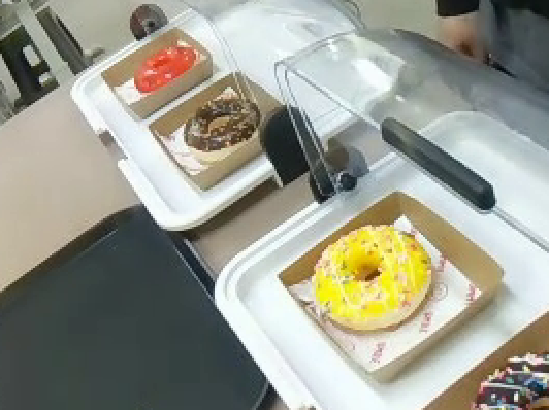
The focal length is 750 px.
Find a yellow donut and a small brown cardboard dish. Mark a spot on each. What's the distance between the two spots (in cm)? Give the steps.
Yellow donut: pixel (376, 272), depth ≈ 58.3 cm
Small brown cardboard dish: pixel (453, 246), depth ≈ 58.0 cm
Gap in the image plane ≈ 6.4 cm
Depth gap = 58.3 − 58.0 = 0.3 cm
Total distance = √(gap in the image plane² + depth gap²) = √(6.4² + 0.3²) = 6.4 cm
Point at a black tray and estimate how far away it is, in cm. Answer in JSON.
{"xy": [114, 330], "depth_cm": 67.3}
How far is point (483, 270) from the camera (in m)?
0.548
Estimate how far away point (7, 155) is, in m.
1.008
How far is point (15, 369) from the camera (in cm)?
68.2
